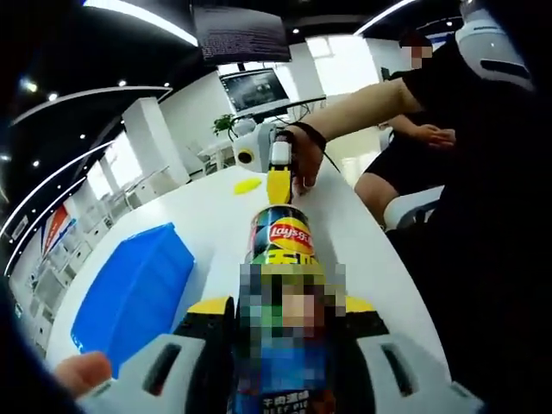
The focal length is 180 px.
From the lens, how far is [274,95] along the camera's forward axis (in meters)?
0.810

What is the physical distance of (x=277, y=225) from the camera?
0.147 metres

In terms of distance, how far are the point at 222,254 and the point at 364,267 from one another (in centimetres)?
19.2

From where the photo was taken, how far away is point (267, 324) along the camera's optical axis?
0.256ft

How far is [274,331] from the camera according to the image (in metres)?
0.075

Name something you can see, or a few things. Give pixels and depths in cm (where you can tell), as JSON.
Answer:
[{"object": "blue box", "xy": [130, 288]}, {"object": "chip can", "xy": [283, 251], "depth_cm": 12.5}, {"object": "white table", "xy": [344, 223], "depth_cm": 22.9}, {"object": "yellow lid", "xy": [247, 185], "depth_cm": 44.5}]

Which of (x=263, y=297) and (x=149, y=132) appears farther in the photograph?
(x=149, y=132)

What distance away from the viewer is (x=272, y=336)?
2.86 inches

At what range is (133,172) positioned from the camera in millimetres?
3494

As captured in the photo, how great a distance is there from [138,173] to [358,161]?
4.913 m

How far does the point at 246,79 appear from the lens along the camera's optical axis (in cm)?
72.2

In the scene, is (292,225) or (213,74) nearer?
(292,225)

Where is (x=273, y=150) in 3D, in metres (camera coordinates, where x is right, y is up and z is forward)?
(-0.010, 0.073, 0.214)

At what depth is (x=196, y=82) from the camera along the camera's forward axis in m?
3.502

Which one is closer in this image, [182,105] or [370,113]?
[370,113]

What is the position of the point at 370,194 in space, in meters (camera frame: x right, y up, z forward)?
(0.316, 0.055, 0.591)

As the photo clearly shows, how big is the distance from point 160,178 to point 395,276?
4123 mm

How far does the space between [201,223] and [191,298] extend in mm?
191
